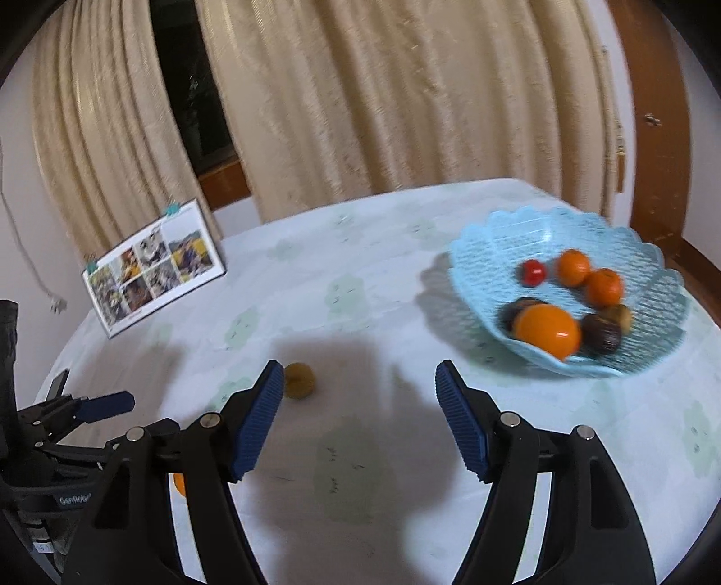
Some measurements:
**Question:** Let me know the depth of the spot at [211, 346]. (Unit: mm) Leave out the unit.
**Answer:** 282

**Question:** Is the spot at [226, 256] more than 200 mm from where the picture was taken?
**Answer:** Yes

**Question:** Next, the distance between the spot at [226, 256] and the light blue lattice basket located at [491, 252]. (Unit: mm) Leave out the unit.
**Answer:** 450

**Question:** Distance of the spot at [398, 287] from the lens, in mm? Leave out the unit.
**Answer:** 286

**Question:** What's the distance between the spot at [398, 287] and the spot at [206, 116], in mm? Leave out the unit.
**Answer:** 1634

